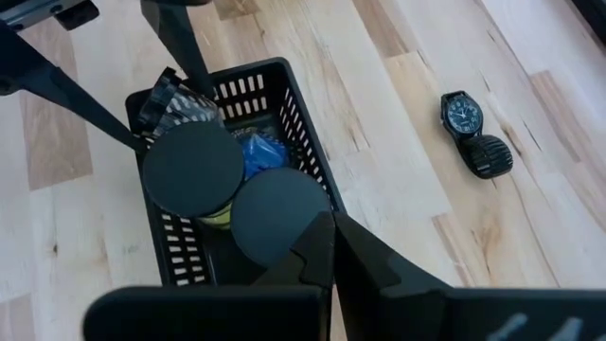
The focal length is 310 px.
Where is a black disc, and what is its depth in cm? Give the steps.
Position in the image: (194, 157)
Endpoints: (158, 205), (229, 133)
Span in pixels = √((229 − 158)² + (205 − 133)²) = 101 px
Actual span ≈ 4.5 cm
Depth = focal length × actual span / span in pixels = 310 × 4.5 / 101 = 13.8 cm
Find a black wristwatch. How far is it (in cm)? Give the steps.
Position in the image: (485, 152)
Endpoints: (444, 94), (500, 174)
Span in pixels = √((500 − 444)² + (174 − 94)²) = 98 px
Actual span ≈ 7.9 cm
Depth = focal length × actual span / span in pixels = 310 × 7.9 / 98 = 25.0 cm
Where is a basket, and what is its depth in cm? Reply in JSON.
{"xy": [203, 260], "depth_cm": 22.3}
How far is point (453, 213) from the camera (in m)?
0.248
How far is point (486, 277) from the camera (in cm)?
23.5
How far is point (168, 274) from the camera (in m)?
0.179
